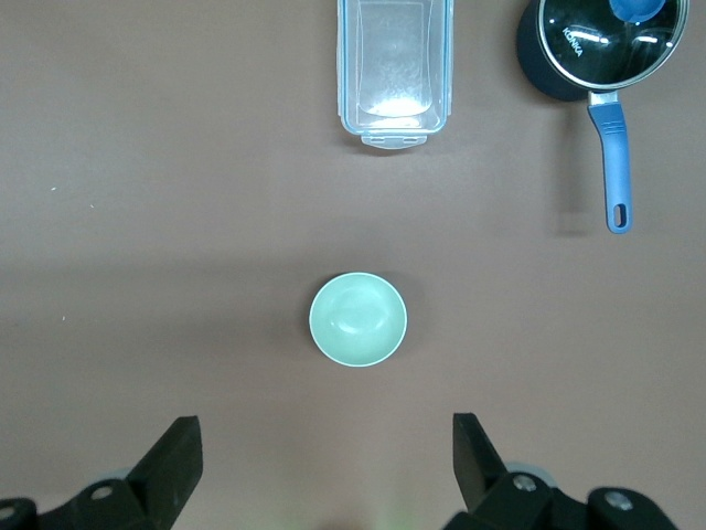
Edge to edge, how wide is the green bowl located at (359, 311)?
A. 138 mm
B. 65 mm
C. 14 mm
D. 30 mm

A.

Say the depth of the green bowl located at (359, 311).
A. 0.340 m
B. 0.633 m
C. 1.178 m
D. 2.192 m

B.

